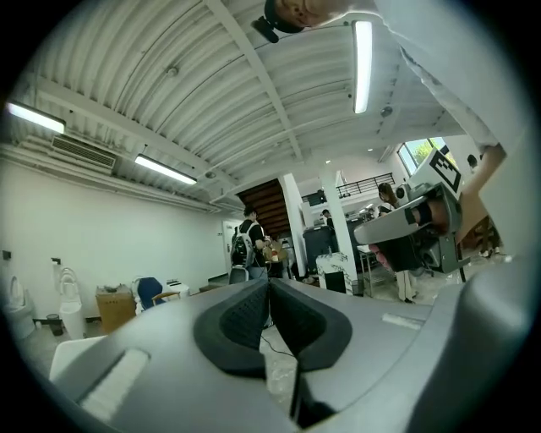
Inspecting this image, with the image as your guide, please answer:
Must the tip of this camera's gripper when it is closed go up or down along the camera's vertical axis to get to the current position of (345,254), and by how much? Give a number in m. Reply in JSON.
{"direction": "down", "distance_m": 0.596}

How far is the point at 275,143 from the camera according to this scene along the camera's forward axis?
2133 mm

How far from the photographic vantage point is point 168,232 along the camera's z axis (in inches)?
103.52

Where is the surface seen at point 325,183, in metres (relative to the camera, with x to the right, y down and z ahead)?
(1.045, -0.618, 2.279)

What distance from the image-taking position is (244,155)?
2314 millimetres

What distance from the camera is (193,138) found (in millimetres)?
1630

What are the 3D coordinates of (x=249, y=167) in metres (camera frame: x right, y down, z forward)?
(-0.452, -1.079, 2.712)

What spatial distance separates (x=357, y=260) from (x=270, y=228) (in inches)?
114.65

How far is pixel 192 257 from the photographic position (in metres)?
3.076

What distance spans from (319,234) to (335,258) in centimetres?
81.1

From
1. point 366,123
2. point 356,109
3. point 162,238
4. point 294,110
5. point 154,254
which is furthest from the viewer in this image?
point 162,238

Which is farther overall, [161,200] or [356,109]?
[161,200]

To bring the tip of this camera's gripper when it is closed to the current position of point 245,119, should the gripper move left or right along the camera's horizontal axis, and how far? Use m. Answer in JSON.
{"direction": "left", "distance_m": 0.359}

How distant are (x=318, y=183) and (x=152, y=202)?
24.611 ft

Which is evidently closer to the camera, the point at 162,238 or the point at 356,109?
the point at 356,109

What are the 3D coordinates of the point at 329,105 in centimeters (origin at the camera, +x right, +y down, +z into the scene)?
(86.4, -161.4, 141.8)

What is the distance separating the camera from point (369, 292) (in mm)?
1596

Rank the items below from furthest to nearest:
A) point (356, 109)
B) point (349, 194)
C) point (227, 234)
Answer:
point (349, 194), point (227, 234), point (356, 109)

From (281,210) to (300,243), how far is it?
4.761 ft

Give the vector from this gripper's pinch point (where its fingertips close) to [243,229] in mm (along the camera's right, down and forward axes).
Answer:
(-380, 141, 1610)

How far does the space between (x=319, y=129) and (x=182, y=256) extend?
4139 millimetres

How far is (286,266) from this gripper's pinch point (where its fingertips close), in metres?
2.307

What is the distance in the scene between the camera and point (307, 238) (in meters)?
2.479

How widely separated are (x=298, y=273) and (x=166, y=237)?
3181 millimetres

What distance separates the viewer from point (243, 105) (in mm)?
1333

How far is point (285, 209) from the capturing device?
3.862 m

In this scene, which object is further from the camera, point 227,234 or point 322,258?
point 227,234
